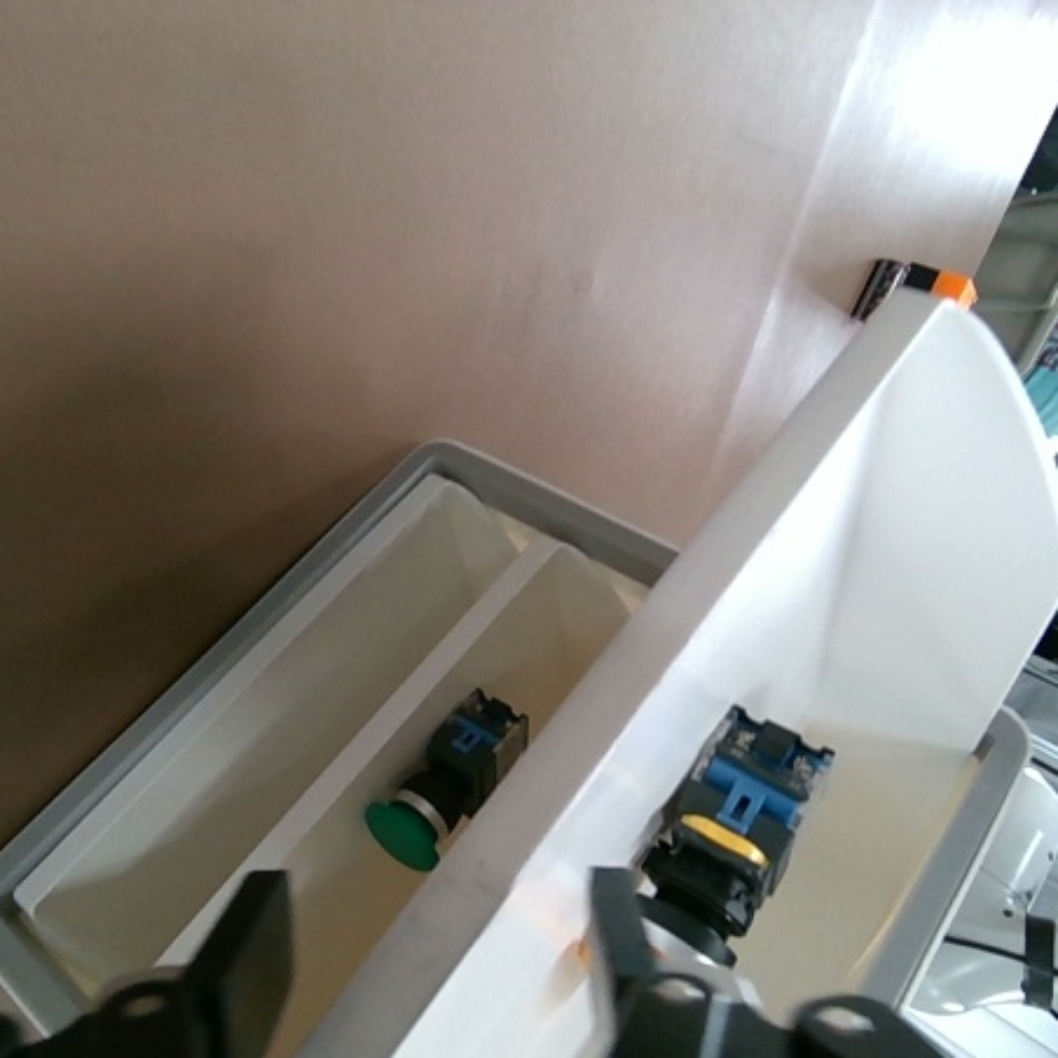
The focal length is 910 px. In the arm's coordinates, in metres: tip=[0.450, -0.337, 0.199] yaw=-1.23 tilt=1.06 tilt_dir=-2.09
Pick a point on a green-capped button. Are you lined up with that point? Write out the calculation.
Green-capped button: pixel (413, 827)
Where the gripper would land if lowered vertically: (441, 914)
Offset right in the picture ~ 0.069 m, ignoring height (the point only appears left of the landing spot because of the viewpoint)
Offset up in the picture ~ -0.180 m, ignoring height (the point only appears above the landing spot because of the viewpoint)
Picture right, in the arm's axes = (cos(yaw), sin(yaw)) = (cos(-1.23), sin(-1.23)) = (0.334, -0.942)
Picture up, in the arm's axes = (-sin(yaw), cos(yaw)) = (0.942, 0.334)
Move = offset right * picture right + offset up * picture up = 0.069 * (0.334, -0.942) + (-0.180) * (0.942, 0.334) = (-0.147, -0.125) m
Goal = tip + move = (0.450, -0.337) + (-0.147, -0.125) = (0.303, -0.462) m
Length of the move = sqrt((-0.147)**2 + (-0.125)**2) = 0.193 m
Lined up (within 0.02 m)? 0.193 >= 0.02, so no
